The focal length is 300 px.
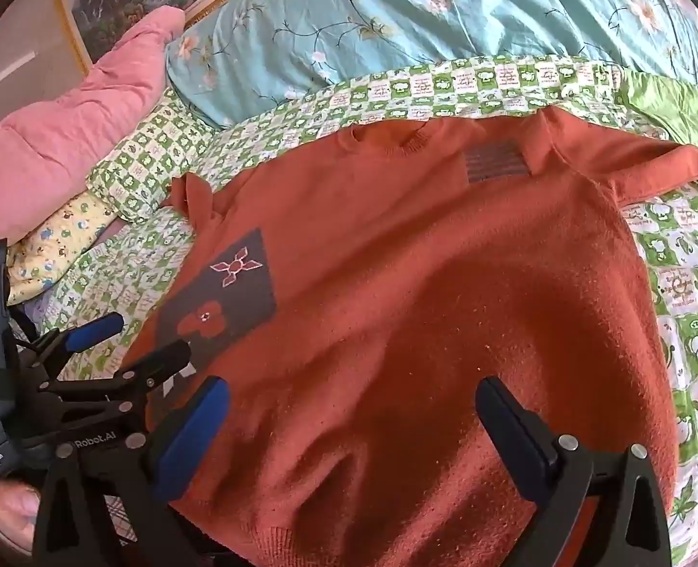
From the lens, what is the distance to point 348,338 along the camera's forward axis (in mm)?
208

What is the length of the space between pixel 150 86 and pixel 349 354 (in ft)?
2.803

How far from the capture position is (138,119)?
21.40 inches

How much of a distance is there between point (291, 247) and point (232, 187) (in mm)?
246

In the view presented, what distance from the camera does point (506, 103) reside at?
363mm

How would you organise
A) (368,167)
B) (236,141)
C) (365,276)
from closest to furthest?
(365,276), (368,167), (236,141)

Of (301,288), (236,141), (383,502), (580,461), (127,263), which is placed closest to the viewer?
(580,461)

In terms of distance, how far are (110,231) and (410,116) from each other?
2.453 ft

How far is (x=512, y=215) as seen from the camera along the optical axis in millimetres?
223

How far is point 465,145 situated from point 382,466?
36.9 centimetres

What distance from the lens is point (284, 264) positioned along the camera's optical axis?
29.4cm

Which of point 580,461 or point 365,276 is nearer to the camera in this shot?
point 580,461

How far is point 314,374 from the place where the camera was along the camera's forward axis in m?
0.192

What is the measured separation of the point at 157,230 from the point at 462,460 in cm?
62.7

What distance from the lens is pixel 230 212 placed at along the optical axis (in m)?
0.386

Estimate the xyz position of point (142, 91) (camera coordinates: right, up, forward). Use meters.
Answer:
(-0.545, 0.513, 0.520)

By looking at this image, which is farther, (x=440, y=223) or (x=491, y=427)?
(x=440, y=223)

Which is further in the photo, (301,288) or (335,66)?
(335,66)

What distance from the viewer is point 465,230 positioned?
0.231m

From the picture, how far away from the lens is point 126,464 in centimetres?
5.0

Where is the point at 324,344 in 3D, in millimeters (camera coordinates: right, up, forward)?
(-18, -43, 210)

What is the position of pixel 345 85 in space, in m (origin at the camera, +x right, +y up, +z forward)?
(-0.009, 0.411, 0.520)

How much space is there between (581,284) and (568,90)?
46.0cm
